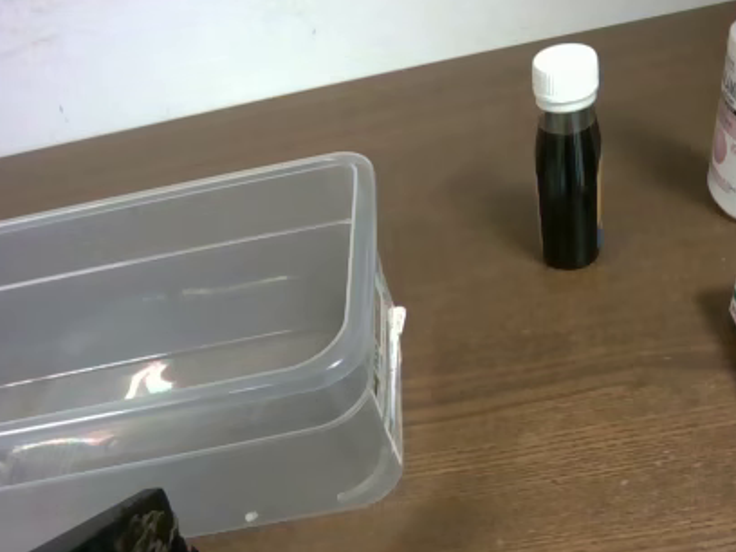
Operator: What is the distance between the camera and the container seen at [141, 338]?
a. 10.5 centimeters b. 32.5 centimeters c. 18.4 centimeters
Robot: b
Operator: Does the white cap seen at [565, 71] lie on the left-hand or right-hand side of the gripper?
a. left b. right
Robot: b
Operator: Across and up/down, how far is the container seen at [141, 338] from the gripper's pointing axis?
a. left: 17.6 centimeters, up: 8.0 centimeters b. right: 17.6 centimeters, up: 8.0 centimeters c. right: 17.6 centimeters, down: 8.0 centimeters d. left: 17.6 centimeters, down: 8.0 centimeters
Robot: d
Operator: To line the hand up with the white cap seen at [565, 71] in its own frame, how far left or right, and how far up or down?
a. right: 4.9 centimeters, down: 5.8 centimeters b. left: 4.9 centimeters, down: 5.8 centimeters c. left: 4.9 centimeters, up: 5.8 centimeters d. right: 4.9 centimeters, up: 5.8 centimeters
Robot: d
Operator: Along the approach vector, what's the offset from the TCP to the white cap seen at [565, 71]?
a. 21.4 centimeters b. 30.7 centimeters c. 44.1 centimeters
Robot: a
